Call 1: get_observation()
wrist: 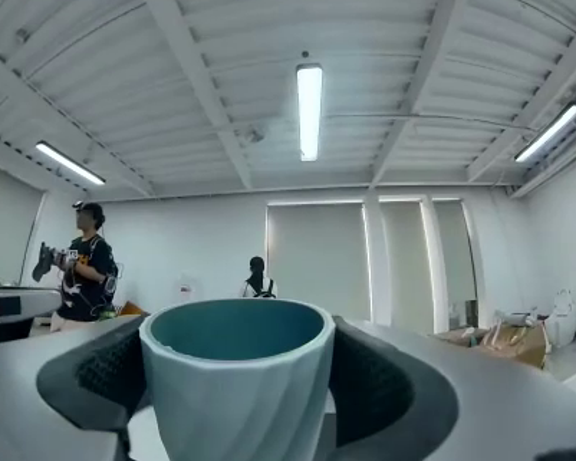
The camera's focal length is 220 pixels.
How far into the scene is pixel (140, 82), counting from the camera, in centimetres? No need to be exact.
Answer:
166 centimeters
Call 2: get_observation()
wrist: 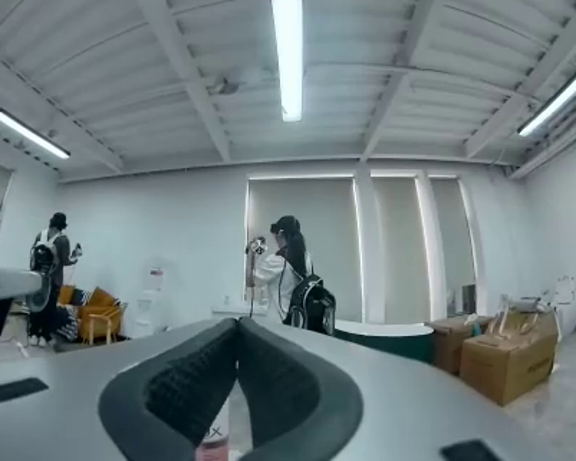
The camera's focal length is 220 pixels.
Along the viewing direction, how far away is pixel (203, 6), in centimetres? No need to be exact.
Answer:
115 centimeters
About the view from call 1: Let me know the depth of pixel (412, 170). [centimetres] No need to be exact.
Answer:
378 centimeters
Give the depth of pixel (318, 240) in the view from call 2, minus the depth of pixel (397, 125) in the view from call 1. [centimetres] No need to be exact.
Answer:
94 centimeters
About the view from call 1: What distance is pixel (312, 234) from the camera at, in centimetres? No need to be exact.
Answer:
401 centimeters
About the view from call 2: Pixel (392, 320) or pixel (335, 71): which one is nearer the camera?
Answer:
pixel (335, 71)
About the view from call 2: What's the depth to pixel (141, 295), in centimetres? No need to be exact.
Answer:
299 centimeters
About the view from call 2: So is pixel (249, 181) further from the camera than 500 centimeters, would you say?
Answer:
no
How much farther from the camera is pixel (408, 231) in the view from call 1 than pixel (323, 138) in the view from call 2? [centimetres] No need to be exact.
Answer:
67 centimeters
